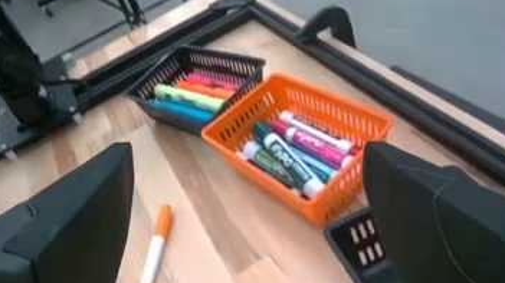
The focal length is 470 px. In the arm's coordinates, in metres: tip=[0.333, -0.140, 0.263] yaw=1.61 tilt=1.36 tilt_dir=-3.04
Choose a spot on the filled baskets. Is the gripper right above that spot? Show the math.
Filled baskets: at (295, 140)
Where the gripper would land: below the image
Offset right in the image ≈ 0.007 m
Offset up in the image ≈ 0.275 m
Image right, in the arm's axes = (cos(yaw), sin(yaw)) = (cos(1.61), sin(1.61)) = (-0.039, 0.999)
Image up, in the arm's axes = (-sin(yaw), cos(yaw)) = (-0.999, -0.039)
Move = offset right · image right + offset up · image up = 0.007 · (-0.039, 0.999) + 0.275 · (-0.999, -0.039) = (-0.275, -0.004) m
New position = tip + move = (0.333, -0.140) + (-0.275, -0.004) = (0.058, -0.144) m
Distance to move = √((-0.275)² + (-0.004)²) = 0.275 m
Lined up (within 0.02 m)? 0.275 ≥ 0.02, so no
